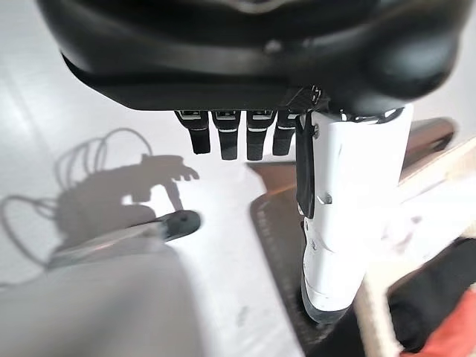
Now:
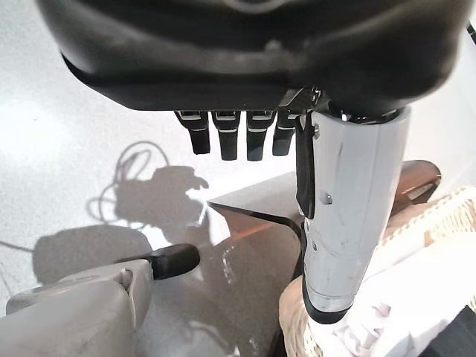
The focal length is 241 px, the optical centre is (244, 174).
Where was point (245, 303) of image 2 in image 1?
[296, 239]
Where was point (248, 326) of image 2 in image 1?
[299, 257]
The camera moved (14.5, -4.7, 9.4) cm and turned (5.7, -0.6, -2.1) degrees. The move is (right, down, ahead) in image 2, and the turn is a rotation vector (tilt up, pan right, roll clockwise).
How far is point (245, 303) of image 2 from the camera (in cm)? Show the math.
In image 1: (296, 239)
Lens distortion: small
With the camera's turn undone = (296, 239) rotated by (-5.7, 0.6, 2.1) degrees = (297, 268)
Parallax in x = 297 − 245 = 52 px
Pixels from centre = 297 − 244 = 53 px
Depth = (focal length × move right − pixels from centre × move ahead) / parallax = (241 × 14.5 − 53 × 9.4) / 52 = (3494.5 − 498.2) / 52 = 2996.3 / 52 = 57.6 cm
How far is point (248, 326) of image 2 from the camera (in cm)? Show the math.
In image 1: (299, 257)
Lens distortion: small
With the camera's turn undone = (299, 257) rotated by (-5.7, 0.6, 2.1) degrees = (300, 287)
Parallax in x = 300 − 248 = 52 px
Pixels from centre = 300 − 244 = 56 px
Depth = (focal length × move right − pixels from centre × move ahead) / parallax = (241 × 14.5 − 56 × 9.4) / 52 = (3494.5 − 526.4) / 52 = 2968.1 / 52 = 57.1 cm
